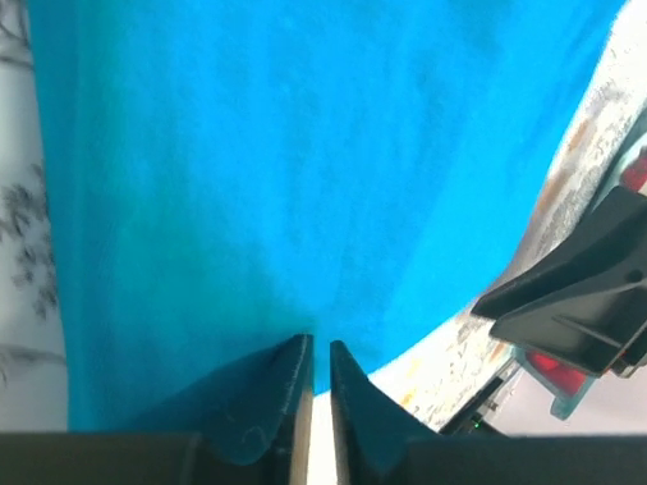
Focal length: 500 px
How far must you still advance to be level with the cloth at (288, 154)? Reply in plain English.
Answer:
0.6cm.
